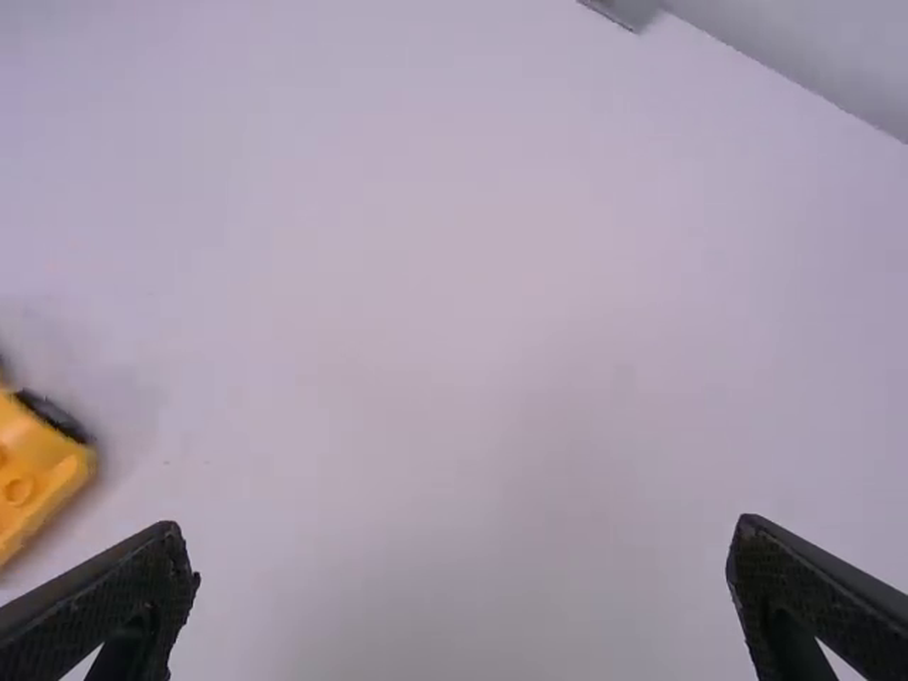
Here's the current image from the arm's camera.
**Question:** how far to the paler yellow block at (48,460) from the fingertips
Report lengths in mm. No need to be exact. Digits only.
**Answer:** 153

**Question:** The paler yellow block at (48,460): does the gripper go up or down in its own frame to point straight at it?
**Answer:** down

